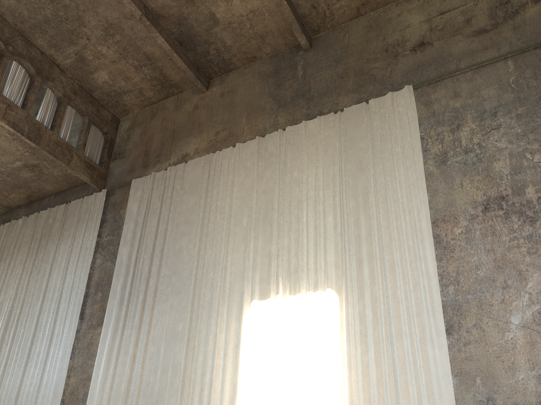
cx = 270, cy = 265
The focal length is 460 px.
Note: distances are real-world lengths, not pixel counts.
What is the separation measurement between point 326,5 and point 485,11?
11.8 feet

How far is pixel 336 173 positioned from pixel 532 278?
418 cm

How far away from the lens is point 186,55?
12520mm

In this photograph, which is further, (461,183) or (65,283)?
(65,283)

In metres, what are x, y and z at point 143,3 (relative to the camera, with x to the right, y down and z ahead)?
(-3.05, -6.31, 11.19)

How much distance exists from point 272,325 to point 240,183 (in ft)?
12.1

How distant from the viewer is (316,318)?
332 inches

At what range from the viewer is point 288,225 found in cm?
965

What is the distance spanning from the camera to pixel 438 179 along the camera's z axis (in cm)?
858

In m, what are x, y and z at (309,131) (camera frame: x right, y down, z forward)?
(0.87, -3.00, 10.40)

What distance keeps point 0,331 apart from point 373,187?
10936 millimetres

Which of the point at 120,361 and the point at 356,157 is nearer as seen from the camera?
the point at 356,157

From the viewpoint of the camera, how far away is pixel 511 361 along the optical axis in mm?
6815

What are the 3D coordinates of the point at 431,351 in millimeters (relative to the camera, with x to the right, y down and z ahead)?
(2510, 1349, 7245)

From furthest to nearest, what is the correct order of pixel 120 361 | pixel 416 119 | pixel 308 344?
pixel 120 361, pixel 416 119, pixel 308 344

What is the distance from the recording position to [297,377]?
815 cm

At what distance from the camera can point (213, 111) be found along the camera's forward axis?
12.7 meters

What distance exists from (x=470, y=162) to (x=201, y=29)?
7611 mm

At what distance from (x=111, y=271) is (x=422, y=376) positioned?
8.22m

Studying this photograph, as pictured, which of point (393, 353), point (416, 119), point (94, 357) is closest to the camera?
point (393, 353)

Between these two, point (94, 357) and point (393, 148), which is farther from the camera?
point (94, 357)

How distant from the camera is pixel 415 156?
885cm

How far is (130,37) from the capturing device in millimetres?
12103
